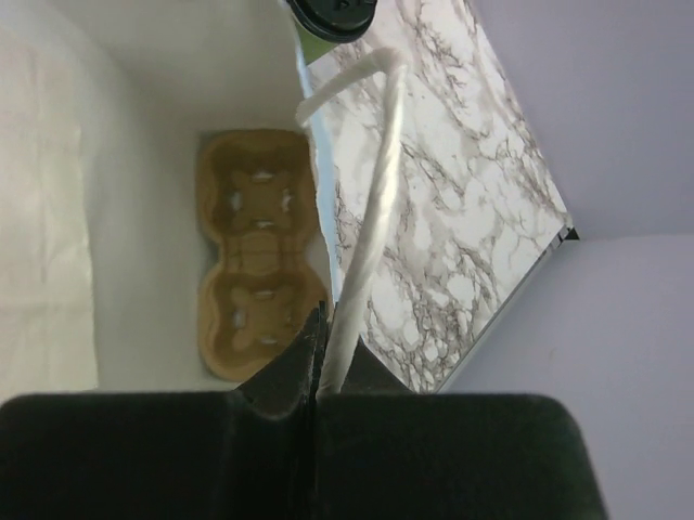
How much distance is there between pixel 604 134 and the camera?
59.9 cm

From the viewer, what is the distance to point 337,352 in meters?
0.101

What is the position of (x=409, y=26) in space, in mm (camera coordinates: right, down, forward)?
(77, -304, 544)

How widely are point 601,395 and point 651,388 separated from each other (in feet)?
0.163

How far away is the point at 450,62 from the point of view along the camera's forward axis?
58.2cm

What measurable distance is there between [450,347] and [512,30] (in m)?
0.452

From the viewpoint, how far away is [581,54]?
552 mm

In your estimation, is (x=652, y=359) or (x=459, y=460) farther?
(x=652, y=359)

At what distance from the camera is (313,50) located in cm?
40.2

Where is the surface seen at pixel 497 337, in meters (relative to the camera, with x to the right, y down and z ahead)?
(0.221, 0.113, 0.639)

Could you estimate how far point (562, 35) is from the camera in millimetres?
554

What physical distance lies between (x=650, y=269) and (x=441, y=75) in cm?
39.8

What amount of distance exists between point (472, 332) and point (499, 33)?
431 mm

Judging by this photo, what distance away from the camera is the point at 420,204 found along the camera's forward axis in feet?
1.810

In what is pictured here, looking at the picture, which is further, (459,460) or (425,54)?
(425,54)

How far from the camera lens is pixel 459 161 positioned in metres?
0.588

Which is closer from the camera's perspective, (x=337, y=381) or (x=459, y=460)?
(x=459, y=460)
